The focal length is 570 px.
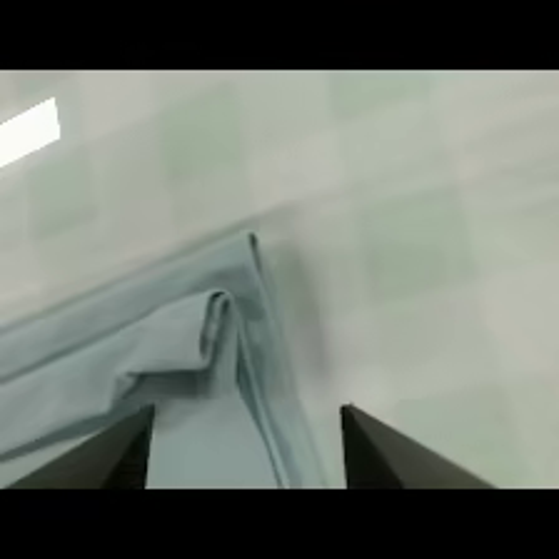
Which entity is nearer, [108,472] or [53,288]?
[108,472]

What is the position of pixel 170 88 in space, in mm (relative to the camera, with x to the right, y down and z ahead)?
(-35, -109, 282)

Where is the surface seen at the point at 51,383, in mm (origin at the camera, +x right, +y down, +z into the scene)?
(-99, 37, 295)

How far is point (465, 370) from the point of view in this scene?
0.710ft

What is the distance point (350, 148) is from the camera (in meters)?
0.244

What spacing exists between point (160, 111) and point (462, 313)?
17.2 cm

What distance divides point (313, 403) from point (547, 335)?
9.2cm

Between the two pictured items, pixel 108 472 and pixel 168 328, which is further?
pixel 168 328

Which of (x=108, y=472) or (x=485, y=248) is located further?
(x=485, y=248)

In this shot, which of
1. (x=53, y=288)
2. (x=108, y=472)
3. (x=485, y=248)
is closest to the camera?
(x=108, y=472)

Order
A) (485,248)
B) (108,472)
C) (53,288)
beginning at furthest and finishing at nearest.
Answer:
(53,288)
(485,248)
(108,472)

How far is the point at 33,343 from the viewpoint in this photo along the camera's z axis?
30.2cm

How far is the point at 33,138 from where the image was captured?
0.315 meters

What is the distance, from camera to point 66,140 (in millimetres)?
306

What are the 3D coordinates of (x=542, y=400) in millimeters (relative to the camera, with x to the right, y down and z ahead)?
(108, 32, 206)

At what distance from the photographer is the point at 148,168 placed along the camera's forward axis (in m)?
0.283

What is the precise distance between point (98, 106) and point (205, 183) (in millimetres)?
80

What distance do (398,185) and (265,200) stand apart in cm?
5.8

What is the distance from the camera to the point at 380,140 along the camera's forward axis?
239 millimetres

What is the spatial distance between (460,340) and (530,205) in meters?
0.056

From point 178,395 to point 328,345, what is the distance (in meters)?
0.075

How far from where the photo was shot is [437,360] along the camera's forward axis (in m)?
0.221

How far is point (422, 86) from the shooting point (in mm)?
235
